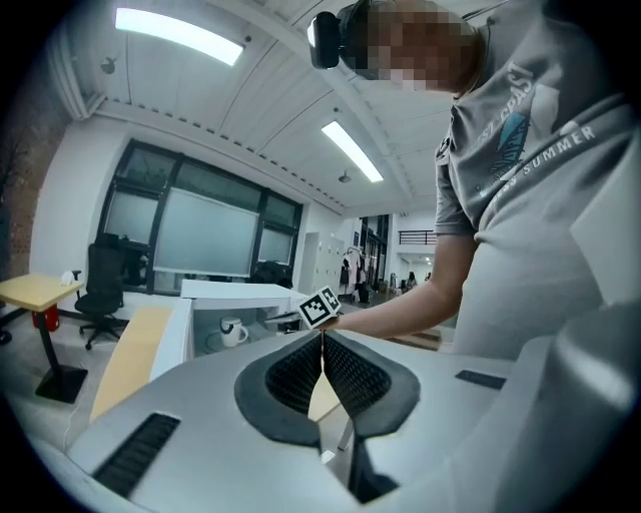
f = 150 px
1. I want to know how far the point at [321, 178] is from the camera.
117.5 in
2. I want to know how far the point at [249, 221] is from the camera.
112.8 in
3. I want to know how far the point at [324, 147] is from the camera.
80.0 in
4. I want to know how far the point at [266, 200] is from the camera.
120.2 in
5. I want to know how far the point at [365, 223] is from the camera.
204.0 in
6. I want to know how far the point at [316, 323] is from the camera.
13.0 in
